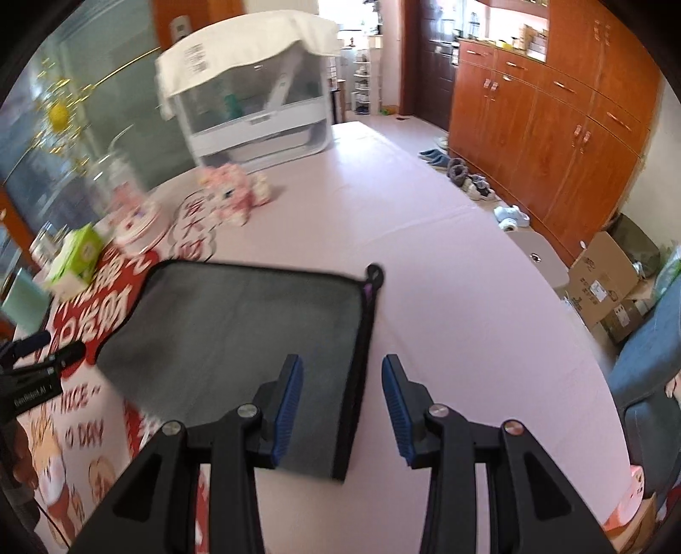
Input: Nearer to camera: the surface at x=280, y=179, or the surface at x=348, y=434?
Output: surface at x=348, y=434
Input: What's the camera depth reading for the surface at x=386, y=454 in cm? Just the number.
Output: 17.5
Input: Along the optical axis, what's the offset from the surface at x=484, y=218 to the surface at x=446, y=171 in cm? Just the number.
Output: 141.2
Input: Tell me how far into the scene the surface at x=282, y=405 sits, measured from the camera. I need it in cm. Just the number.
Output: 8.3
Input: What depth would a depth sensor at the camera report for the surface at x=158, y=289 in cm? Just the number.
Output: 27.0
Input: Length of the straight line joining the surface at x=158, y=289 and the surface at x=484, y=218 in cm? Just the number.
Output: 45.0
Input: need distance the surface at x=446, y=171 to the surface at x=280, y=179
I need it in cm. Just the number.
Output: 177.6
